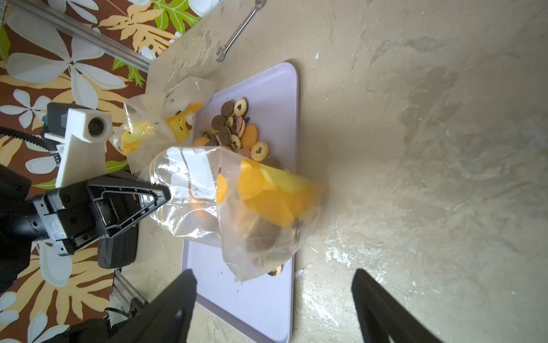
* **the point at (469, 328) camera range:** 15.7 cm
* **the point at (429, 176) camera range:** 18.3 cm
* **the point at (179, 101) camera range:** 33.4 cm
